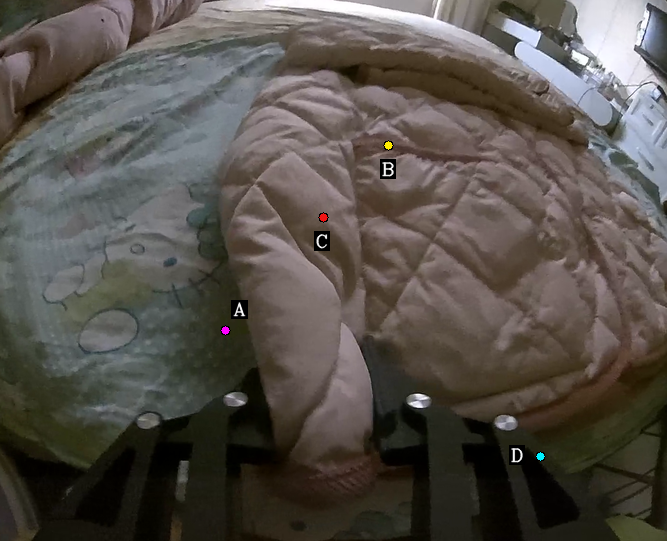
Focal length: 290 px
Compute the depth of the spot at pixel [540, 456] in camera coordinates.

48 millimeters

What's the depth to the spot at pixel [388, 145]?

181 millimeters

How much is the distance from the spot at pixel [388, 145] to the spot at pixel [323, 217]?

94 millimeters

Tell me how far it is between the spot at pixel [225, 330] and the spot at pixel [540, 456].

132 millimeters

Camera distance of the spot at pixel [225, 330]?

128 millimeters

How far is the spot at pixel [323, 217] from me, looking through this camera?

123 millimeters

